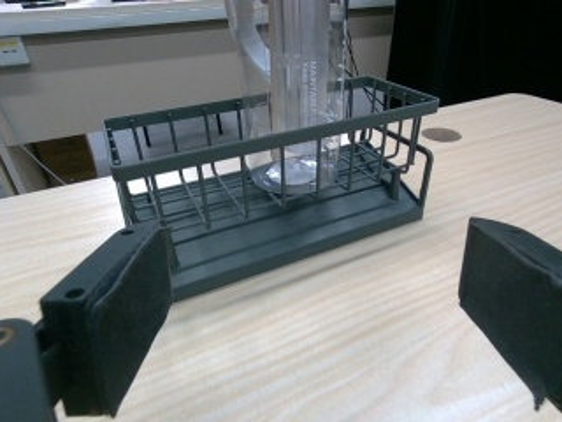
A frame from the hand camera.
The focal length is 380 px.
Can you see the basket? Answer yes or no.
yes

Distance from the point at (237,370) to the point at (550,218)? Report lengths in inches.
11.6

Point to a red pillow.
red pillow not found

